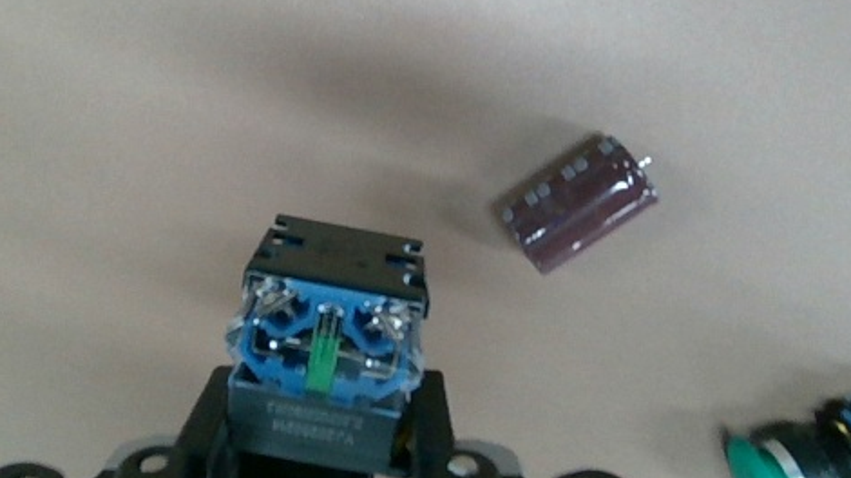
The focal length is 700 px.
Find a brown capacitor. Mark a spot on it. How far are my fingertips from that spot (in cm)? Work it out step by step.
Where the fingertips would meet: pixel (331, 410), depth ≈ 16.4 cm
Brown capacitor: pixel (580, 201), depth ≈ 25.0 cm
Ahead = object depth - fingertip depth = 25.0 - 16.4 = 8.6 cm
Right of the fingertips ≈ 8.3 cm
Down from the fingertips ≈ -4.3 cm
Straight-line distance = sqrt(ahead^2 + right^2 + down^2) = sqrt(8.6^2 + 8.3^2 + (-4.3)^2) = 12.7 cm
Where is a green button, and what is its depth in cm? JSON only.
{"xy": [833, 457], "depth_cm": 27.2}
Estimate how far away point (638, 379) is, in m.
0.290
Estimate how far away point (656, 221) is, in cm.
27.5
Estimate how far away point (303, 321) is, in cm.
13.2
